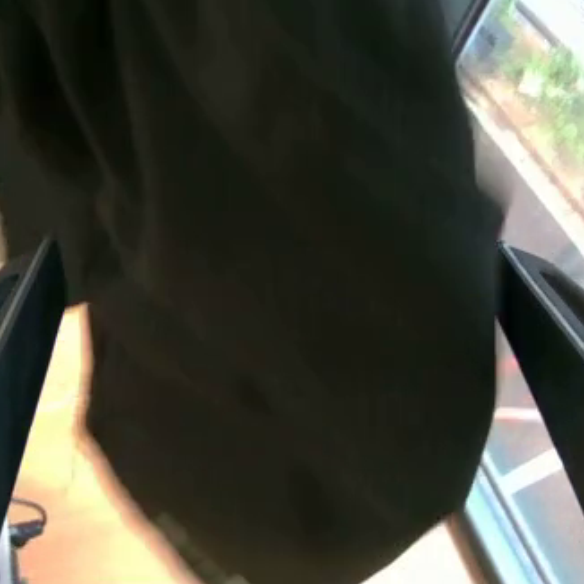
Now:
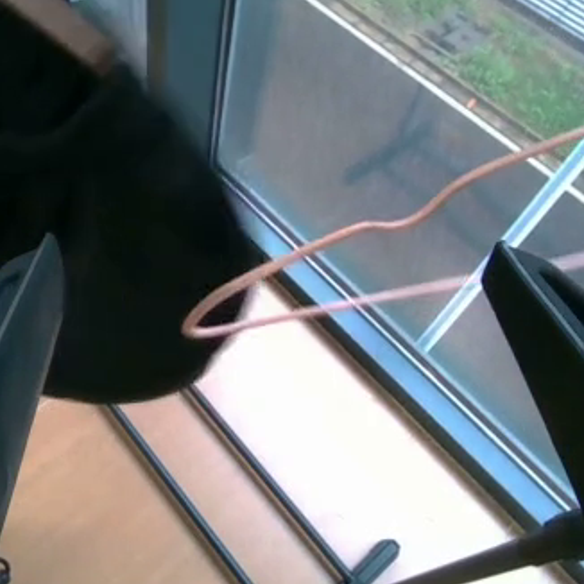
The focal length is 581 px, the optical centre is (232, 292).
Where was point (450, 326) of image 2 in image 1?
[517, 487]
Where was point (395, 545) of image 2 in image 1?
out of view
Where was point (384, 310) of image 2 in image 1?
hidden
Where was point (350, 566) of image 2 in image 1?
out of view
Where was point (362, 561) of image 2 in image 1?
out of view
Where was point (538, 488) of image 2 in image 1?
out of view
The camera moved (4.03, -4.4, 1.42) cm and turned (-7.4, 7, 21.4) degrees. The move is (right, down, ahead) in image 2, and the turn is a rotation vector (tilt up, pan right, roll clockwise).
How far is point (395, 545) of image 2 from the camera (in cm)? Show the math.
Same point in image 1: out of view, so can't triangulate
Depth ≈ 111.0 cm
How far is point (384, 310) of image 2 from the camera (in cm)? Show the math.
Same point in image 1: hidden, so can't triangulate
Depth ≈ 132.5 cm
